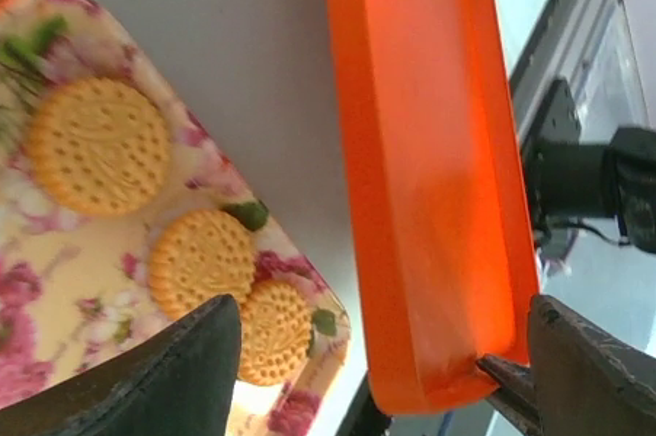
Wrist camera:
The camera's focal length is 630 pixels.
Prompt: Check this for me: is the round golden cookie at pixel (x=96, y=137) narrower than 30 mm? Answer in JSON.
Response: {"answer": false}

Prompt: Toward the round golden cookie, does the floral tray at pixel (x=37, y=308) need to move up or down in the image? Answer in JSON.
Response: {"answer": "up"}

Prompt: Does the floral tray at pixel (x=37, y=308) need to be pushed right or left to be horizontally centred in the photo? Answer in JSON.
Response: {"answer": "right"}

